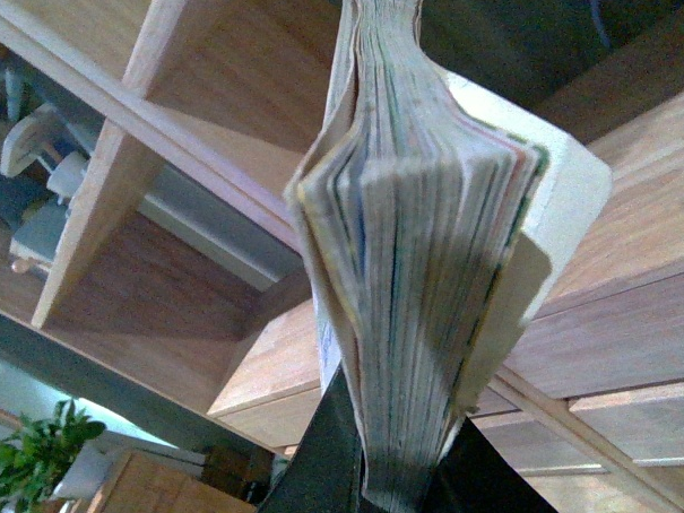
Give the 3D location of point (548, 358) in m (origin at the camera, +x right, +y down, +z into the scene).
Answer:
(0.192, 0.095, 0.416)

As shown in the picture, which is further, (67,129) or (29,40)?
(67,129)

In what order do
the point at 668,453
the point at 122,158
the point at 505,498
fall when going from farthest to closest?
the point at 668,453, the point at 122,158, the point at 505,498

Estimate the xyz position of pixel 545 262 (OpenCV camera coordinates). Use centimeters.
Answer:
(3.2, 0.1, 7.0)

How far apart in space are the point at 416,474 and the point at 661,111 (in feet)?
1.443

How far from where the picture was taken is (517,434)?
0.552 metres

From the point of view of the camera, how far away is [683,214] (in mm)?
310

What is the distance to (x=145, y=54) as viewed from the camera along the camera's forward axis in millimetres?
289

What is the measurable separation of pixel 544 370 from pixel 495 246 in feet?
1.395

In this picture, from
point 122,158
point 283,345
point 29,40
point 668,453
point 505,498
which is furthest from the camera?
point 283,345

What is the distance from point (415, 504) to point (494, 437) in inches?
22.55

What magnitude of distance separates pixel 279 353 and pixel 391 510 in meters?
0.700

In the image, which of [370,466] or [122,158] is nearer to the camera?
[370,466]

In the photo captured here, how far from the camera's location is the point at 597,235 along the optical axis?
1.176ft

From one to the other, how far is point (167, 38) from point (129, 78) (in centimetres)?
4.9

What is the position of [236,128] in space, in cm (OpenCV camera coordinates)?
(-8.3, -10.1, 35.7)

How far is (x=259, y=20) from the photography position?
0.433 metres

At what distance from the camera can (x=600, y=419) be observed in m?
0.479

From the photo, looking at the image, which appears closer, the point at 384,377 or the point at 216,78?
the point at 384,377

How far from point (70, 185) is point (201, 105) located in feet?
0.972

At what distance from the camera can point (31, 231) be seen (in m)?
0.730

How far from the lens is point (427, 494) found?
72 millimetres

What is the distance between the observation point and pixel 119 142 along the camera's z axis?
350 millimetres
